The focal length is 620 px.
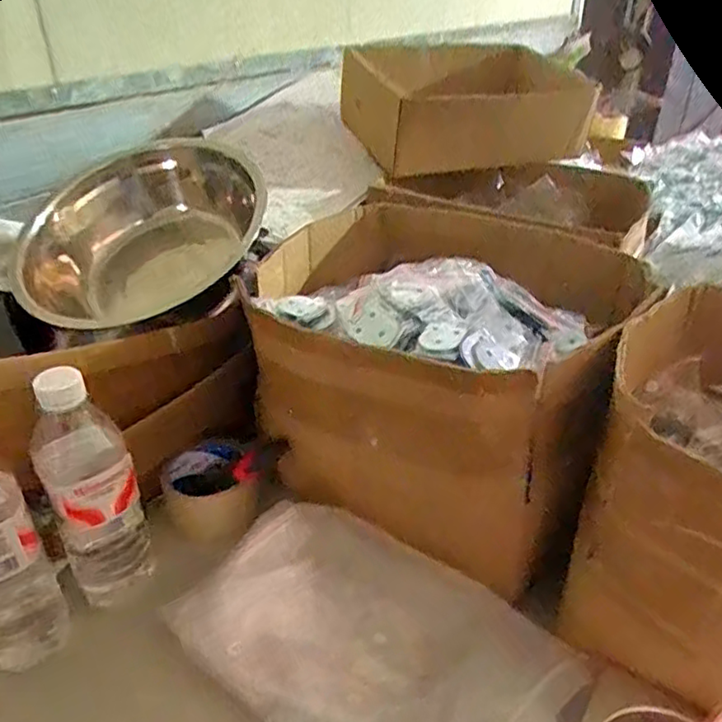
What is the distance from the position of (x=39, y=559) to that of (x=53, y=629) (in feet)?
0.23

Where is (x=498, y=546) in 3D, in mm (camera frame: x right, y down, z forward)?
(111, 149, 501)

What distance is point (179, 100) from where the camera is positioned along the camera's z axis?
83.3cm

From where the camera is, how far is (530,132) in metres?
0.81

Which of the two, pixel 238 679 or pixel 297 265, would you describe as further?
pixel 297 265

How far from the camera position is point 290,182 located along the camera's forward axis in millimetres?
751

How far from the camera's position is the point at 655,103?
7.989ft

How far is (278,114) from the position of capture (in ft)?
3.05

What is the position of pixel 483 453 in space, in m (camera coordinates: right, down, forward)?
(0.091, 0.069, 0.461)

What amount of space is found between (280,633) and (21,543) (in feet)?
0.65

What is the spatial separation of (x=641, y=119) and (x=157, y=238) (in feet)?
7.70

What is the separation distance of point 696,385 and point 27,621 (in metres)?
0.55

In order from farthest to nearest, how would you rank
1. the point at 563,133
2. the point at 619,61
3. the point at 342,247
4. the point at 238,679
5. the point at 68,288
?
the point at 619,61, the point at 563,133, the point at 342,247, the point at 68,288, the point at 238,679

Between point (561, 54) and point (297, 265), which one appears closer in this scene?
point (297, 265)

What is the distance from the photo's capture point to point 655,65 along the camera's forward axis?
7.509ft

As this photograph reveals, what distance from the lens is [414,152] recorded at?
31.01 inches

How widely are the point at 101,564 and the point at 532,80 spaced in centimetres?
72.2

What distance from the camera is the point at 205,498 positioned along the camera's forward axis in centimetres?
58.5

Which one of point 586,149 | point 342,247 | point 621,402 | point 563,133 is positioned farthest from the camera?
point 586,149

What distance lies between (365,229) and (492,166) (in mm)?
241

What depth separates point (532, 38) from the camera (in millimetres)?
1727

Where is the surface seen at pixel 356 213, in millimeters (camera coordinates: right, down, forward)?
(-5, -164, 692)
